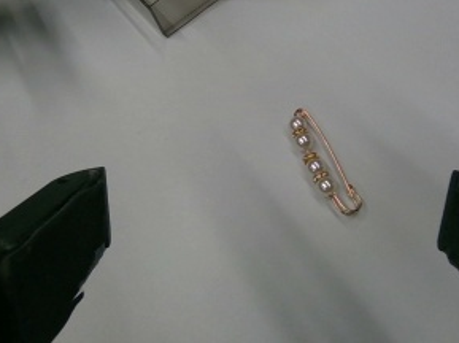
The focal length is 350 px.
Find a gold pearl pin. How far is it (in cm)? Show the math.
Position in the image: (302, 119)
Endpoints: (293, 115), (351, 214)
Size in pixels = √((351 − 293)² + (214 − 115)²) = 115 px
Real size ≈ 7.0 cm
Depth = focal length × real size ÷ size in pixels = 350 × 7.0 ÷ 115 = 21.3 cm
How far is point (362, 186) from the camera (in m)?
0.195
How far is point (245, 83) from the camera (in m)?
0.248
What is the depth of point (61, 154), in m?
0.252
